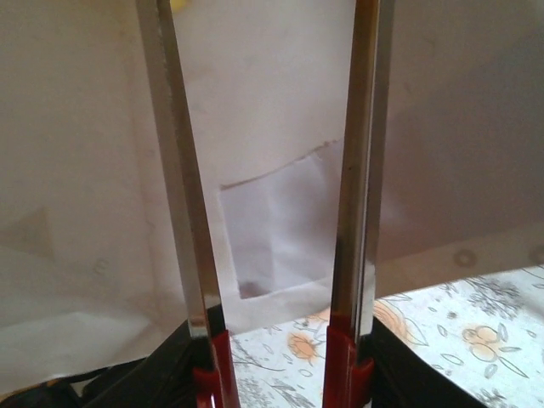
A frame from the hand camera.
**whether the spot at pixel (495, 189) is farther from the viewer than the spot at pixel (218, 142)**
Nope

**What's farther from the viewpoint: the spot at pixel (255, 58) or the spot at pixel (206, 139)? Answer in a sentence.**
It would be the spot at pixel (206, 139).

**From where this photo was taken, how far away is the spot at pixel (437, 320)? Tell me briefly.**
Approximately 15.1 centimeters.

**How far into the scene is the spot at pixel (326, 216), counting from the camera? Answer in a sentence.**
The spot at pixel (326, 216) sits about 20.8 centimeters away.

